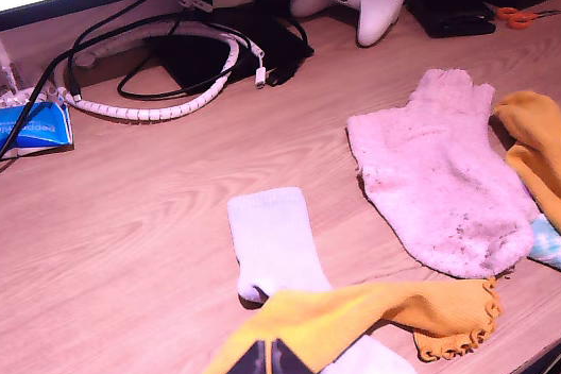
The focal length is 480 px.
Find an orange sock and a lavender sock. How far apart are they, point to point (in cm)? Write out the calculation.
Orange sock: at (351, 313), depth ≈ 32.4 cm
Lavender sock: at (276, 250), depth ≈ 40.9 cm
Gap in the image plane ≈ 6.3 cm
Depth gap = 40.9 - 32.4 = 8.5 cm
Total distance = √(gap in the image plane² + depth gap²) = √(6.3² + 8.5²) = 10.6 cm
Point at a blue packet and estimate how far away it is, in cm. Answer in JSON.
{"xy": [5, 133], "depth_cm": 49.2}
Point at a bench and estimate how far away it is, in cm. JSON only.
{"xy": [86, 309], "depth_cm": 37.7}
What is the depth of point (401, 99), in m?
0.552
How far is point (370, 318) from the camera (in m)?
0.324
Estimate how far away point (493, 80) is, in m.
0.568
